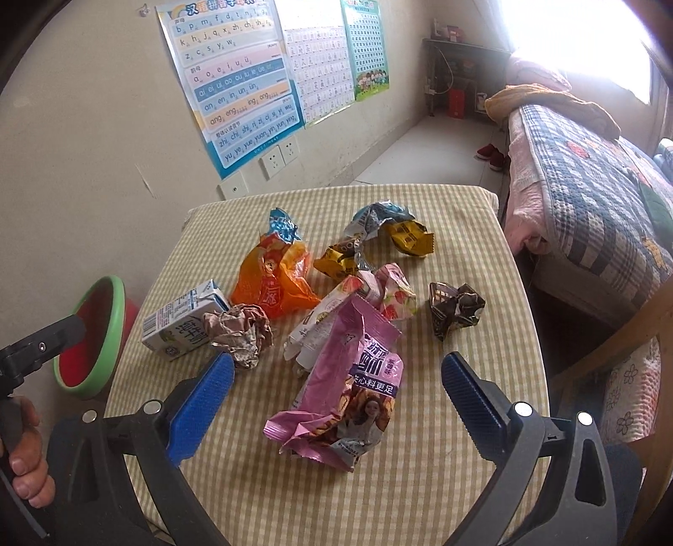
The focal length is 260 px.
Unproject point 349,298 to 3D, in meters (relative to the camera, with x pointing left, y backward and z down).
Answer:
(-0.011, -0.231, 0.014)

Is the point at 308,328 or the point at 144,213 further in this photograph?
the point at 144,213

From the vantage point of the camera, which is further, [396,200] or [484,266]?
[396,200]

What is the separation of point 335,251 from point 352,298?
79 millimetres

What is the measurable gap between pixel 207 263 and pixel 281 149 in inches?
24.19

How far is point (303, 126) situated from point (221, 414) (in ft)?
3.069

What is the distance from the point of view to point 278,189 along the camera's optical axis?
2.844ft

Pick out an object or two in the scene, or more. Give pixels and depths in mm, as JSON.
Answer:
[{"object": "white milk carton", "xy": [179, 324], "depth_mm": 236}, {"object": "dark crumpled wrapper", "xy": [457, 309], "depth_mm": 213}, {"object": "pink snack bag", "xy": [349, 399], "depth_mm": 179}, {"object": "crumpled paper ball", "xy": [240, 332], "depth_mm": 213}, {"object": "orange wrapper", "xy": [274, 282], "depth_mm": 272}, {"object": "pink-white wrapper", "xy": [370, 303], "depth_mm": 234}]

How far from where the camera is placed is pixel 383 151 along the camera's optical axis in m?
1.393

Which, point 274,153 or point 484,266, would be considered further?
point 274,153

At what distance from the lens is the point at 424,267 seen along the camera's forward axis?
0.957 feet

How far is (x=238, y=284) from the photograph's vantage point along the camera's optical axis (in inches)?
11.31

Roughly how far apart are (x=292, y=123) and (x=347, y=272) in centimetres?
76.4

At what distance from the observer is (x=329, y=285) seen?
297 millimetres

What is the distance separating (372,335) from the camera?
21.3 cm

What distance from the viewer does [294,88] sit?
703 millimetres

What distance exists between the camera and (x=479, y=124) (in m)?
1.611

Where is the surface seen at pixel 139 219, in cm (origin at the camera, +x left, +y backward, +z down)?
(48.6, -48.4, -15.5)
